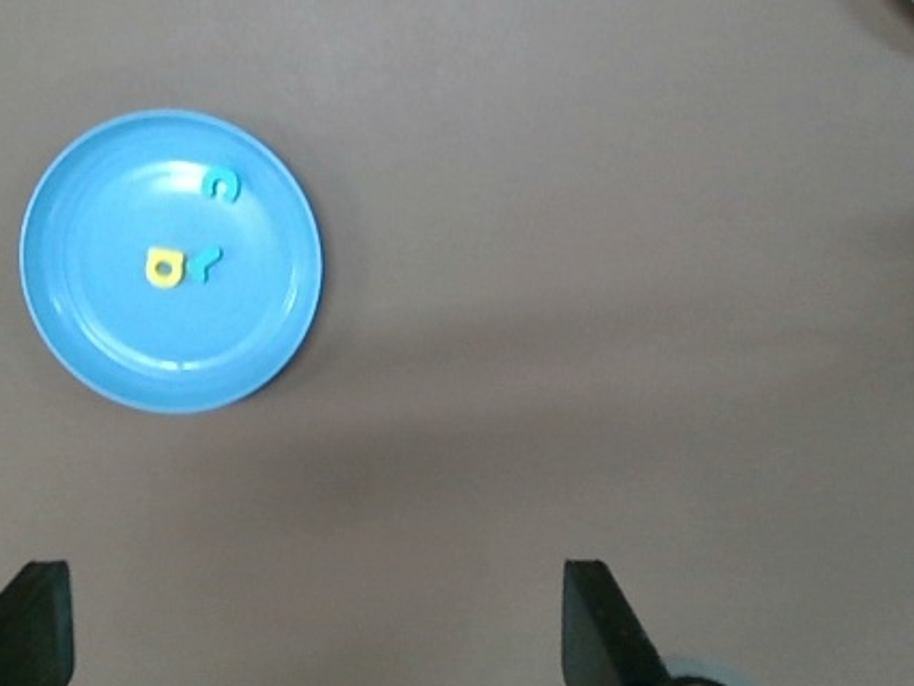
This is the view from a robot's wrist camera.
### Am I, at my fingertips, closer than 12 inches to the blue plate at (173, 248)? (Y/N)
N

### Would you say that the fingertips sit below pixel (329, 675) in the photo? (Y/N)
N

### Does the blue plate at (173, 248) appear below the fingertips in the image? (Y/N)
N

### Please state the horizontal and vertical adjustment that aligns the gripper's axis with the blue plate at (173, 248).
left by 4.8 inches, up by 1.5 inches

